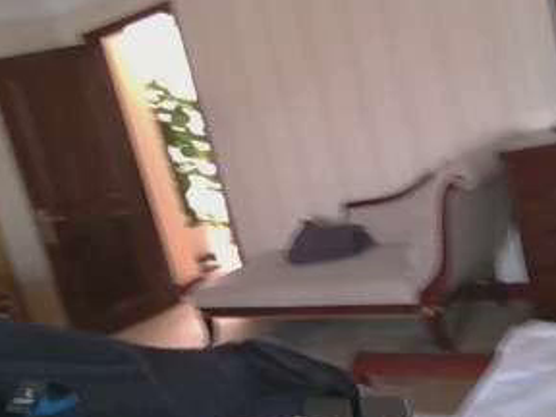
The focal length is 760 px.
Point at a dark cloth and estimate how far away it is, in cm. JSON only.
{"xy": [325, 240], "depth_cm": 413.9}
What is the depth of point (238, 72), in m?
4.547
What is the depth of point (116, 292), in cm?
523.8
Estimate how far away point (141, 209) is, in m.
5.375
